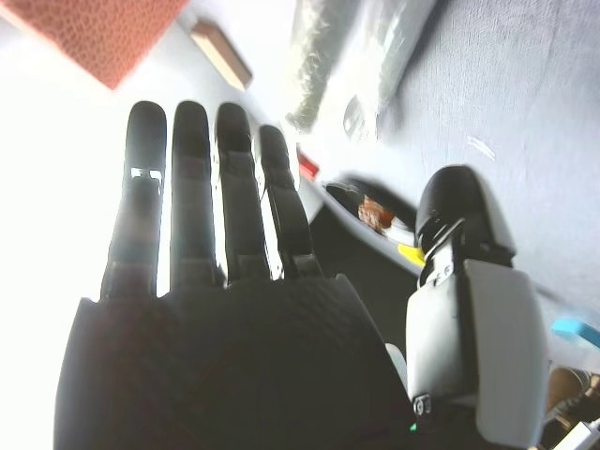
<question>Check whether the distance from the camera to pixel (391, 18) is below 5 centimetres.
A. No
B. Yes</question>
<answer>A</answer>
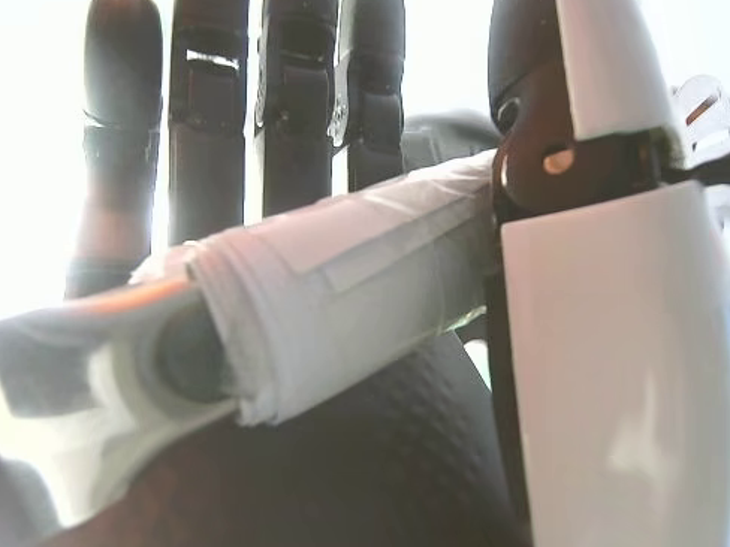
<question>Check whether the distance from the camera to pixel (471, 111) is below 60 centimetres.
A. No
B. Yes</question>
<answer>B</answer>
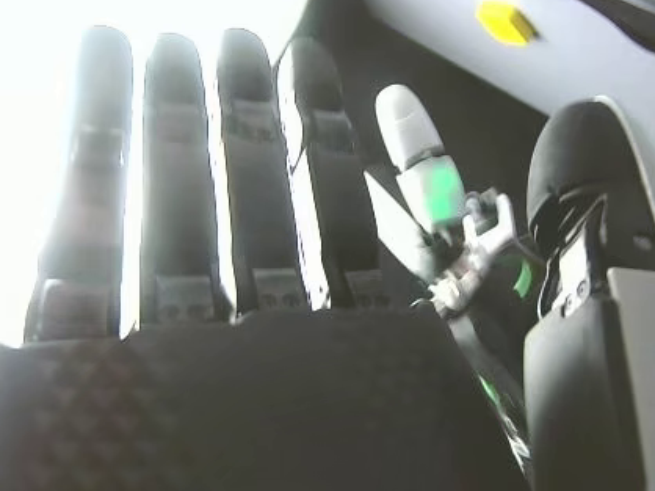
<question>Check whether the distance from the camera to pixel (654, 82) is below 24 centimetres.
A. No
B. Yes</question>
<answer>A</answer>
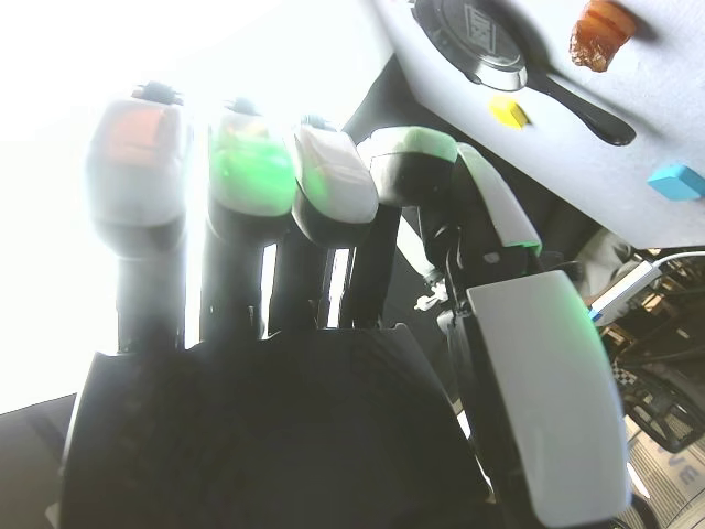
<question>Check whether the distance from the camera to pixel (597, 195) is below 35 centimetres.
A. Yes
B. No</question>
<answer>B</answer>
